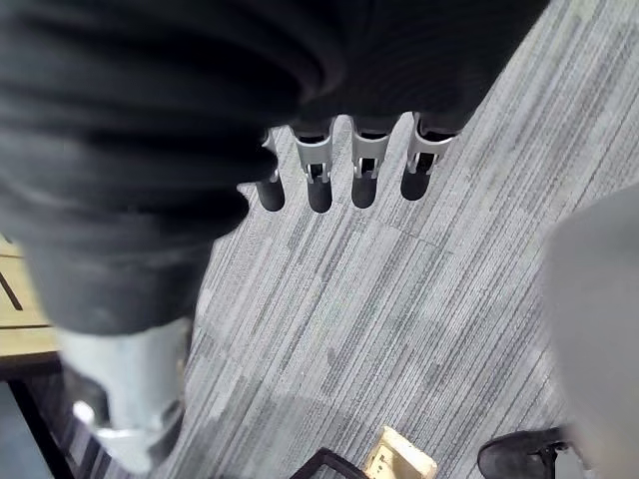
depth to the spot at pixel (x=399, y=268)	62.3 cm
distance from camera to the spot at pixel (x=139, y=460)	7.6 cm
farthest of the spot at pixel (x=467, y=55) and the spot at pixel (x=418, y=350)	the spot at pixel (x=418, y=350)
